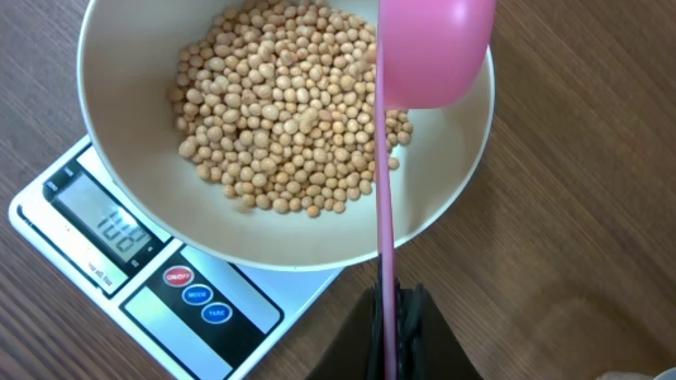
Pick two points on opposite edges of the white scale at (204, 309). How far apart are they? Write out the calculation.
Physical span ≈ 15.2 cm
Edge pixels: (69, 151), (276, 341)
Apparent span = sqrt((276 - 69)^2 + (341 - 151)^2) = 281 px
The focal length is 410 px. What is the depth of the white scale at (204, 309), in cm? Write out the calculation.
Distance from the camera = focal length * physical span / apparent span = 410 * 15.2 / 281 = 22.2 cm
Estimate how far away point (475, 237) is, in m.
0.280
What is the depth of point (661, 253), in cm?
31.1
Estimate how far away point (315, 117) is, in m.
0.210
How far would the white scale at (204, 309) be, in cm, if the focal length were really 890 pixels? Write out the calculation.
Distance from the camera = focal length * physical span / apparent span = 890 * 15.2 / 281 = 48.1 cm
